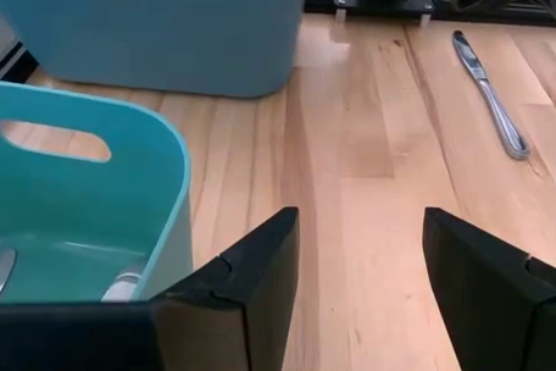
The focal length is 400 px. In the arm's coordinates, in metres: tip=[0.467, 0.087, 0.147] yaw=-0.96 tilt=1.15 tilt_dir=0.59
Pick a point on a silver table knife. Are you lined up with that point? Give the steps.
Silver table knife: at (491, 95)
Spot straight below the gripper: below the image
Error right in the image ≈ 0.161 m
Error up in the image ≈ 0.266 m
Image right, in the arm's axes = (cos(yaw), sin(yaw)) = (cos(-0.96), sin(-0.96)) = (0.574, -0.819)
Image up, in the arm's axes = (-sin(yaw), cos(yaw)) = (0.819, 0.574)
Move = error right × image right + error up × image up = 0.161 × (0.574, -0.819) + 0.266 × (0.819, 0.574) = (0.310, 0.021) m
Goal = tip + move = (0.467, 0.087) + (0.310, 0.021) = (0.777, 0.108) m
Length of the move = √(0.310² + 0.021²) = 0.311 m
Lined up (within 0.02 m)? 0.311 ≥ 0.02, so no
